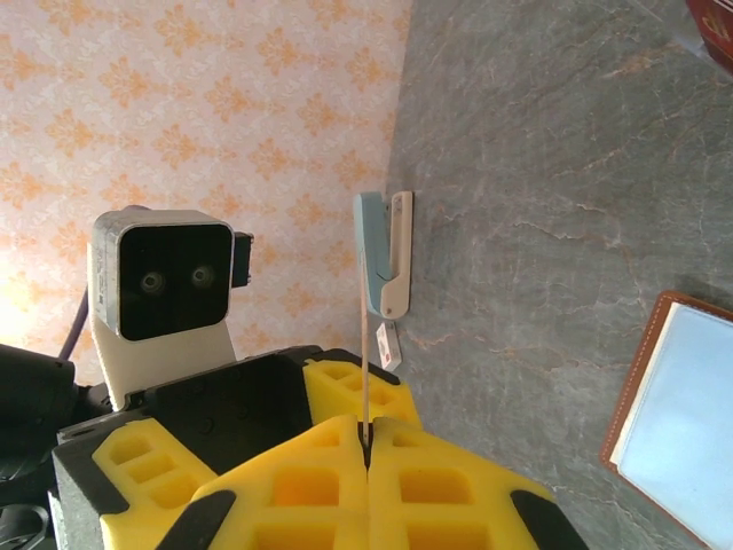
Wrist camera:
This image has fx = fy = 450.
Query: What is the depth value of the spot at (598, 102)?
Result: ~27.6 centimetres
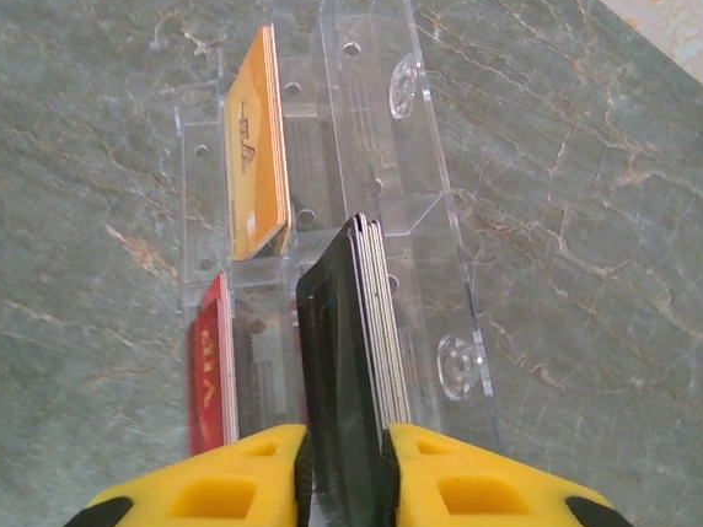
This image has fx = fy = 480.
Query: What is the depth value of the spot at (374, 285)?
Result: ~13.1 centimetres
